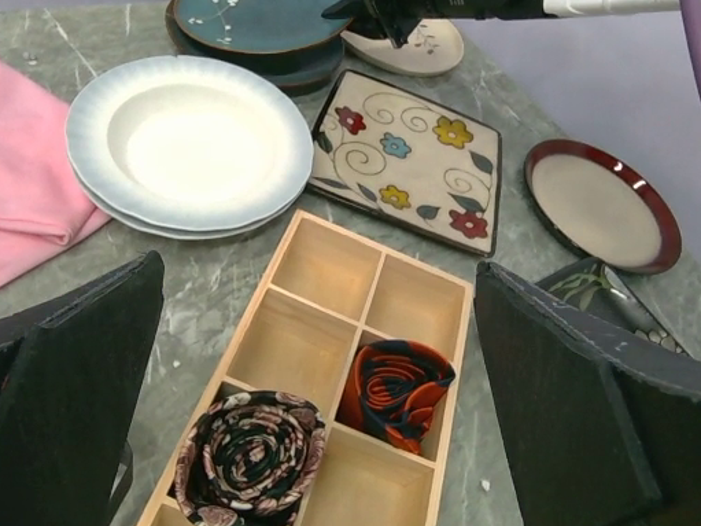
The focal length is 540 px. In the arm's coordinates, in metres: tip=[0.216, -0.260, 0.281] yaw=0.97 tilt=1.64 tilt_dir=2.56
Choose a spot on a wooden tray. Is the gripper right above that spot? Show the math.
Wooden tray: at (314, 263)
Where the gripper would land: (214, 483)
Gap right in the image ≈ 0.060 m
Gap up in the image ≈ 0.197 m
Image right, in the arm's axes = (cos(yaw), sin(yaw)) = (cos(0.97), sin(0.97)) = (0.565, 0.825)
Image up, in the arm's axes = (-sin(yaw), cos(yaw)) = (-0.825, 0.565)
Move = gap right × image right + gap up × image up = 0.060 × (0.565, 0.825) + 0.197 × (-0.825, 0.565) = (-0.129, 0.161) m
Goal = tip + move = (0.216, -0.260) + (-0.129, 0.161) = (0.087, -0.099) m
Length of the move = √((-0.129)² + 0.161²) = 0.206 m
Lined up (within 0.02 m)? 0.206 ≥ 0.02, so no
